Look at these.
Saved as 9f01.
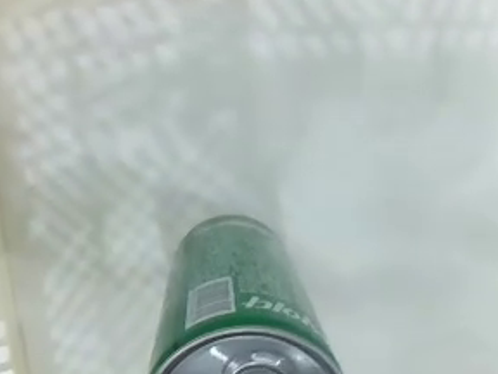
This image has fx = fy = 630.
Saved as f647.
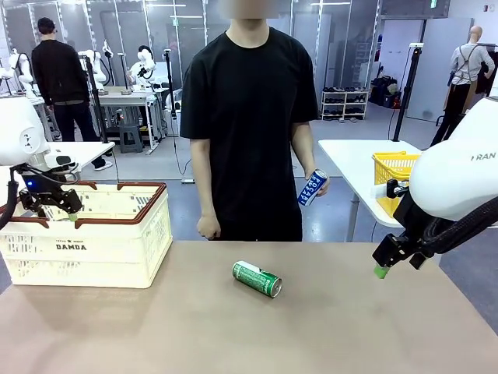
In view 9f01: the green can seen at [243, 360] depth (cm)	14.3
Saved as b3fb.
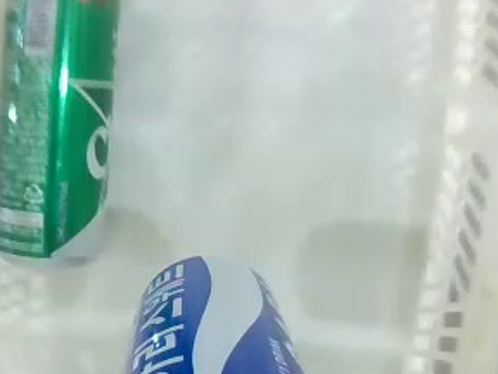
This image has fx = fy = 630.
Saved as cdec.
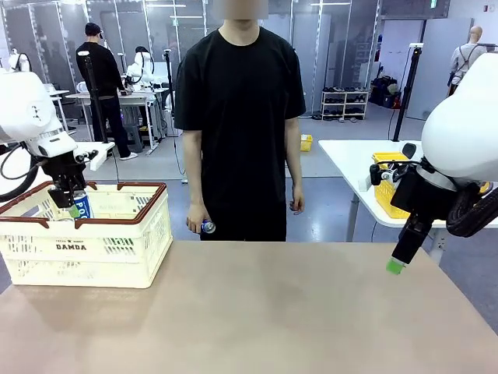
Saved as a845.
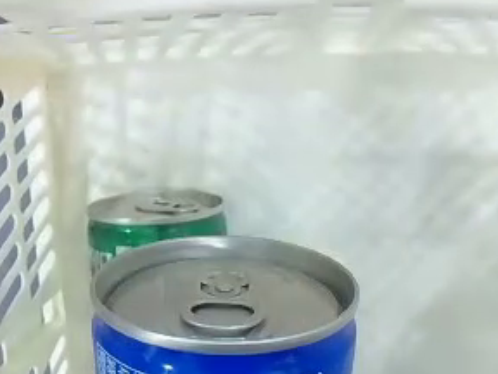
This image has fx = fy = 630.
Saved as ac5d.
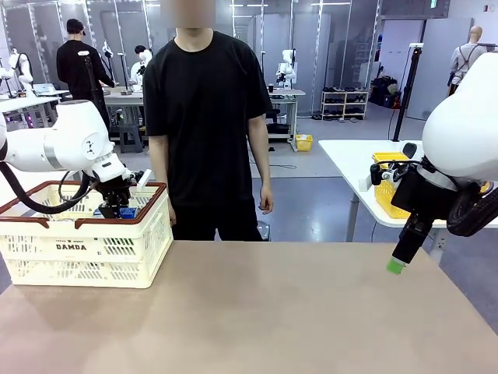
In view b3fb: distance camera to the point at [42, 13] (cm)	24.6
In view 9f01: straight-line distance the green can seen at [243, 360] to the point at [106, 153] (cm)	14.1
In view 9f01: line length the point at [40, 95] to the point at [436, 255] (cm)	18.6
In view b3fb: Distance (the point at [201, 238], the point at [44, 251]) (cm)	8.1
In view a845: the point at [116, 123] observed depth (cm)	25.2
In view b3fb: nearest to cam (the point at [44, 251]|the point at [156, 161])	point at [44, 251]
